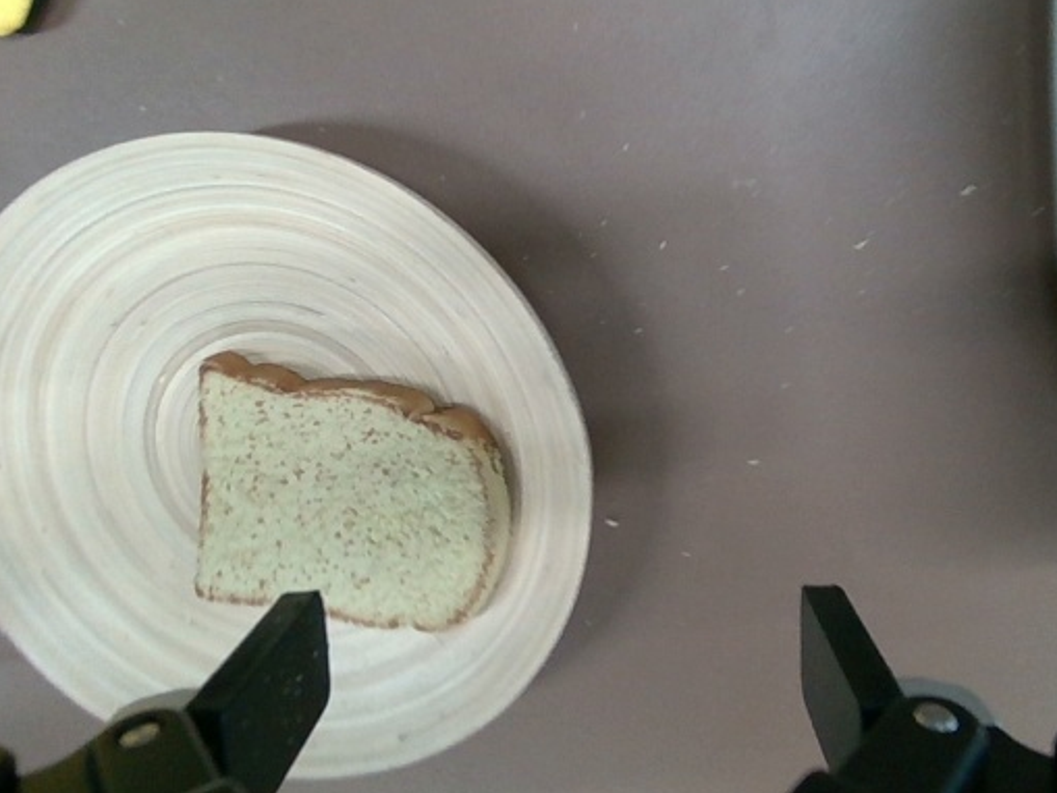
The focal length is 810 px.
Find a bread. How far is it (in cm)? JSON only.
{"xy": [347, 488], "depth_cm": 34.9}
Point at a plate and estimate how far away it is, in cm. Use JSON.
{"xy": [171, 250], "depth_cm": 34.2}
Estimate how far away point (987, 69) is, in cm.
31.7
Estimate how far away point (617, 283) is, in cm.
34.9
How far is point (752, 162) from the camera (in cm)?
33.2
